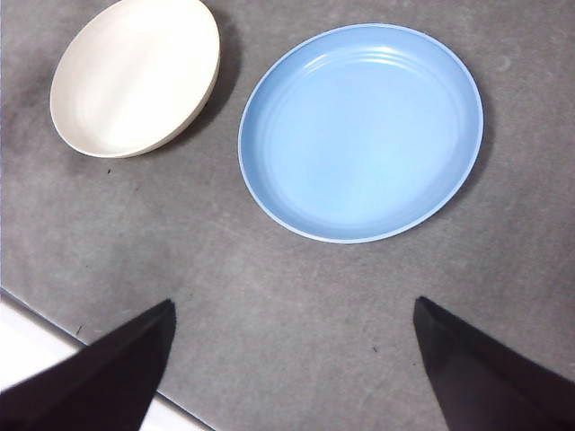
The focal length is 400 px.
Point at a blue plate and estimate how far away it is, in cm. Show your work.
Pixel: (360, 132)
Edges: (239, 133), (482, 133)
Size in the image = 482 − 239 = 243 px
Real size ≈ 19.9 cm
Distance = focal length × real size / size in the image = 400 × 19.9 / 243 = 32.8 cm
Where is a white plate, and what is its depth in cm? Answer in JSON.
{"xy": [136, 76], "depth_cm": 44.4}
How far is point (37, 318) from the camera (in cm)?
39.0
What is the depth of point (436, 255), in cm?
31.1
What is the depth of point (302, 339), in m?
0.317
